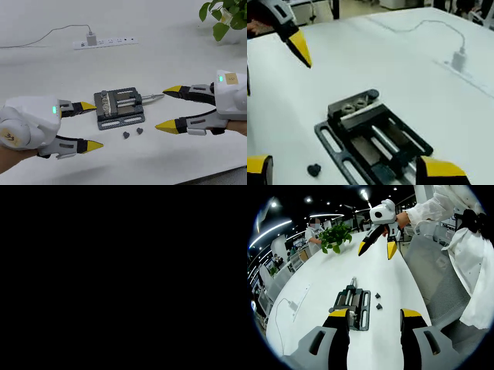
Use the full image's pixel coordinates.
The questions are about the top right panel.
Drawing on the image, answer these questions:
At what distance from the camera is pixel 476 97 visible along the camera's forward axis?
42.4 centimetres

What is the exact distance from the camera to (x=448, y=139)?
0.32 metres

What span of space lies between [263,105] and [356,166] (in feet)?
0.71

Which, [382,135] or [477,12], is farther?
[477,12]

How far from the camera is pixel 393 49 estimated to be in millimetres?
586

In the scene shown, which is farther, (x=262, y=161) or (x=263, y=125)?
(x=263, y=125)

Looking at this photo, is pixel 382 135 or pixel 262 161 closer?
pixel 262 161

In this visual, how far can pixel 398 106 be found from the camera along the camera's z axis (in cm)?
38.4

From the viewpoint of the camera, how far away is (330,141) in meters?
0.30

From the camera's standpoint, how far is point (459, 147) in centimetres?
30.8

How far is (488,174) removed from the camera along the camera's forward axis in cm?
26.2

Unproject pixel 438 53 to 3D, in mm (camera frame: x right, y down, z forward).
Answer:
(219, -119, 591)

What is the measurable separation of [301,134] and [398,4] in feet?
12.80

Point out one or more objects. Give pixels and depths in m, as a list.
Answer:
- small dark vise [367, 140]: 0.278 m

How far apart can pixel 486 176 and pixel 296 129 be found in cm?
32.8

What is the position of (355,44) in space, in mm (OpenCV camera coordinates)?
(-45, -147, 592)

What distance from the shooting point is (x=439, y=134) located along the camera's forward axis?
1.087ft

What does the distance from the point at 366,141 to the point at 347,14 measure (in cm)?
343.1
